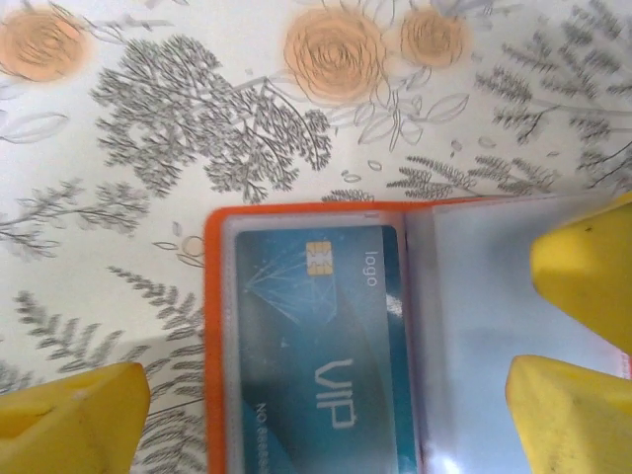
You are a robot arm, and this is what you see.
distance camera to pixel (469,250) (millimetres): 133
pixel (346,40) / pixel (170,112) distance (millimetres): 73
camera depth of pixel (346,40) (millimetres): 151
pixel (427,240) depth value (millimetres): 136
estimated depth of pixel (481,220) (millimetres): 133
range to pixel (170,112) (millimetres): 138
